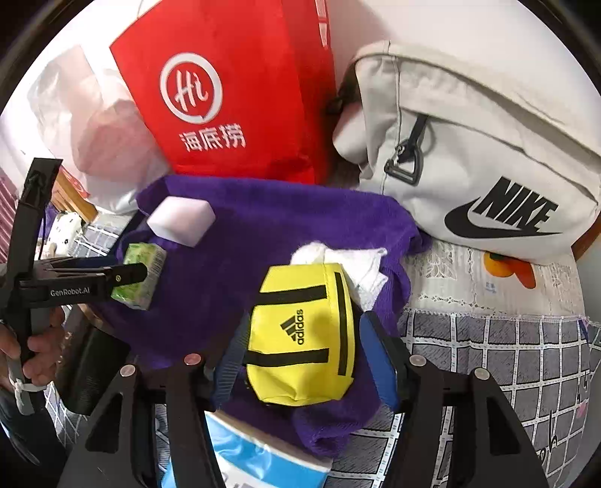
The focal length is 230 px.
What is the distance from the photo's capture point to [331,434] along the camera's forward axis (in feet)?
0.326

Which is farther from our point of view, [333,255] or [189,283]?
[189,283]

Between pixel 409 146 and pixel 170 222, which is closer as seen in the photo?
pixel 409 146

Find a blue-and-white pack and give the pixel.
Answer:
[263,462]

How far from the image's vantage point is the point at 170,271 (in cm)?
23.2

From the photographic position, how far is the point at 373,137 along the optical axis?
185mm

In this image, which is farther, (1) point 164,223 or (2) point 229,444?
(1) point 164,223

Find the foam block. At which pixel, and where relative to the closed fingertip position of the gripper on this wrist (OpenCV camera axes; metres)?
(180, 220), offset (-0.140, -0.076, 0.101)

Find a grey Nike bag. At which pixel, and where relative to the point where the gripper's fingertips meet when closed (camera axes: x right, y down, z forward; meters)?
(488, 169), offset (0.144, -0.104, 0.001)

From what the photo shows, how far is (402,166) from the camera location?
0.176 metres

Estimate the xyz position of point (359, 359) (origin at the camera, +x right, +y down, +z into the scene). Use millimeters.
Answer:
(34, 66, 134)

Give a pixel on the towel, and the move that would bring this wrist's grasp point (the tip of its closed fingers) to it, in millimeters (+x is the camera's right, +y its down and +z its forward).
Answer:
(263, 225), offset (-46, -68, 116)

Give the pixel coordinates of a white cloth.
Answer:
(357, 263)

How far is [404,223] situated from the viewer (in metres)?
0.180

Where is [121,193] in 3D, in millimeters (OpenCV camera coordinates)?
(-290, -98, 269)

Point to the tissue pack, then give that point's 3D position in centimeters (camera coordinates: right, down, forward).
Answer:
[152, 279], at (-16.8, 2.6, 21.3)

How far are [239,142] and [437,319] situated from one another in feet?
0.828

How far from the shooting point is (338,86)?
216 mm

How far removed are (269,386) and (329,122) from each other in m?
0.254

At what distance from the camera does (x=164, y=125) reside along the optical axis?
8.35 inches

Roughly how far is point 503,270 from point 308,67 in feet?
0.914

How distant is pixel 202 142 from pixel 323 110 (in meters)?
0.140

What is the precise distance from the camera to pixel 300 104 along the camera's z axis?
0.167m
